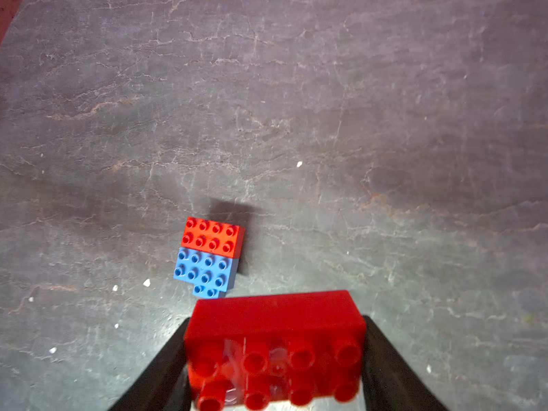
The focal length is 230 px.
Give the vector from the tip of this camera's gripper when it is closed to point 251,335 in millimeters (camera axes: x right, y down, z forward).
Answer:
(-10, -8, -17)

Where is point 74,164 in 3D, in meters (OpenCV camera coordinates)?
(-0.312, -0.060, 0.364)

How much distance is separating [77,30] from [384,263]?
0.617 m

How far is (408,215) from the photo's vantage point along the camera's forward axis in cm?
24.4

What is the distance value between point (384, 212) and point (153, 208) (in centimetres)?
29.4

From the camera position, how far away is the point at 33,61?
431 millimetres

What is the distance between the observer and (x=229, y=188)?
0.298 m

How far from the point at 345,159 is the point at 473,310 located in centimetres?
18.6

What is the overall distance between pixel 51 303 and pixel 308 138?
0.411 m

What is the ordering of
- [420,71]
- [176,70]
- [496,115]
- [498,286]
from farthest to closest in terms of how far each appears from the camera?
[176,70] > [420,71] > [496,115] > [498,286]

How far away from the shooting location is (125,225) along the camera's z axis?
0.324 meters

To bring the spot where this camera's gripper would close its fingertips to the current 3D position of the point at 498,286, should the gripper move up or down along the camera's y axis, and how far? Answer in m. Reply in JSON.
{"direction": "down", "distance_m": 0.023}

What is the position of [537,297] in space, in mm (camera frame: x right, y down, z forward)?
(242, 79, 208)

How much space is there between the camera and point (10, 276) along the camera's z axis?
35.5 centimetres

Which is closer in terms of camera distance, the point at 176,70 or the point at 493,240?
the point at 493,240

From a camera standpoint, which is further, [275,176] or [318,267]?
[275,176]

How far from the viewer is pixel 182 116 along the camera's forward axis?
33.3cm

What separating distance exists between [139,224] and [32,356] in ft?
0.725

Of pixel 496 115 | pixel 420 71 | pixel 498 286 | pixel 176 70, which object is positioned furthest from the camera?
pixel 176 70

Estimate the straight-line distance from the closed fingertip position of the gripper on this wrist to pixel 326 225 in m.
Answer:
0.178

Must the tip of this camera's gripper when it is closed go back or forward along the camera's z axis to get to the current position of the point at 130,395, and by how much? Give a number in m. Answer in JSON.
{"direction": "back", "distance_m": 0.034}

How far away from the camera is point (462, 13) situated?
10.42 inches

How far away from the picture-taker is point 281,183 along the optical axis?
0.283 metres

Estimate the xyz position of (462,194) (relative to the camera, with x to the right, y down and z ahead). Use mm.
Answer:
(196, -11, 236)

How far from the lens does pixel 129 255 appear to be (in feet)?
1.031

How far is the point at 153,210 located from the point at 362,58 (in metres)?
0.331
